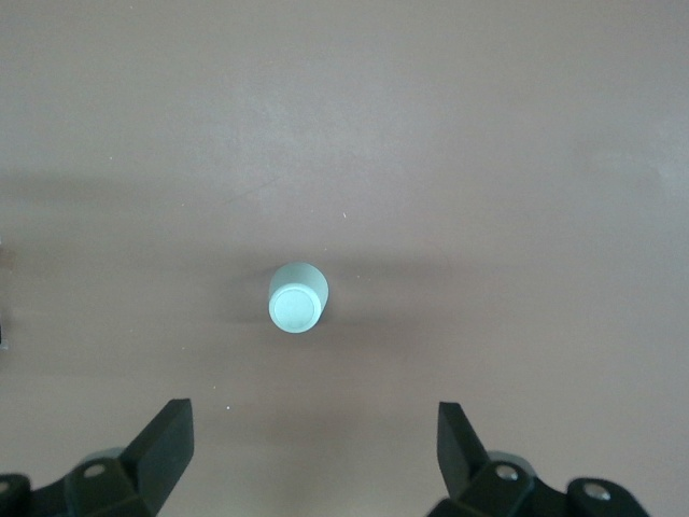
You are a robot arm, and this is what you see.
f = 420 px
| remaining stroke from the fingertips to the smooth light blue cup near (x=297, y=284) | 28 centimetres. |
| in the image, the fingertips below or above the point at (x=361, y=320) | Below. |
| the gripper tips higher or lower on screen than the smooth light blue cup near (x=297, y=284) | Lower. |
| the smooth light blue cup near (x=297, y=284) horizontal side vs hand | Left. |
